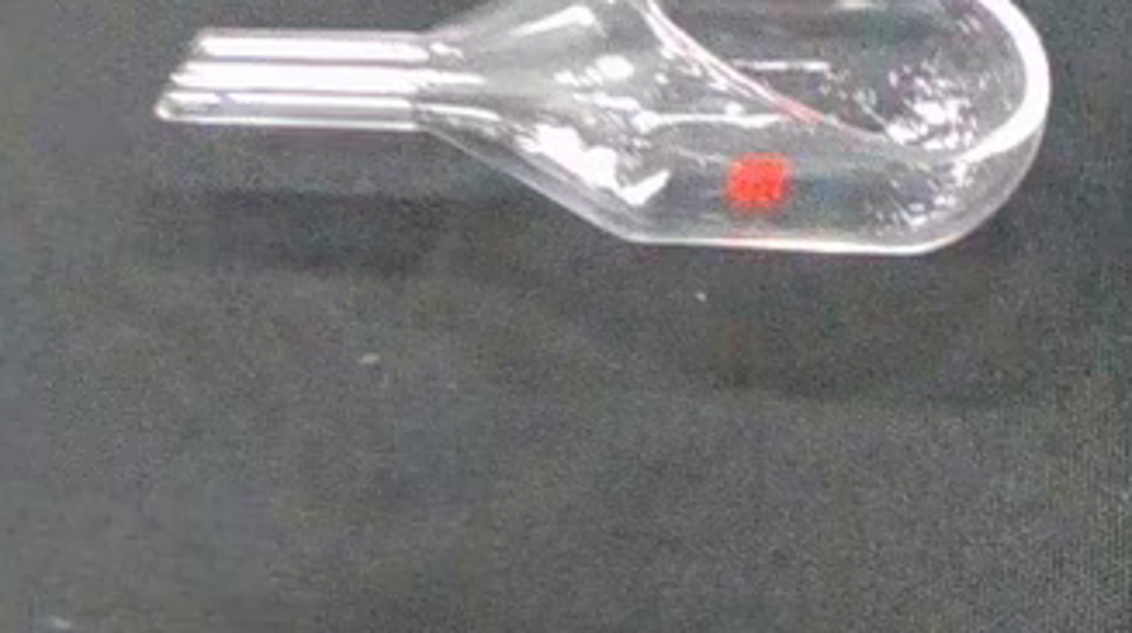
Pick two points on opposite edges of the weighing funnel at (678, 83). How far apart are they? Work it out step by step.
Real size ~ 11.8 cm
Opposite edges: (188, 50), (1048, 109)
Size in the image = sqrt((1048 - 188)**2 + (109 - 50)**2) = 862 px
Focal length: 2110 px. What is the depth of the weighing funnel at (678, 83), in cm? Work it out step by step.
Depth = focal length * real size / size in the image = 2110 * 11.8 / 862 = 28.9 cm
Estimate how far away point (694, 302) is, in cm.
25.4
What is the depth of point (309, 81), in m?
0.286
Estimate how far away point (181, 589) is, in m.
0.241
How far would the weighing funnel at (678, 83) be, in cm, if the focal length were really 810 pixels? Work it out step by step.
Depth = focal length * real size / size in the image = 810 * 11.8 / 862 = 11.1 cm
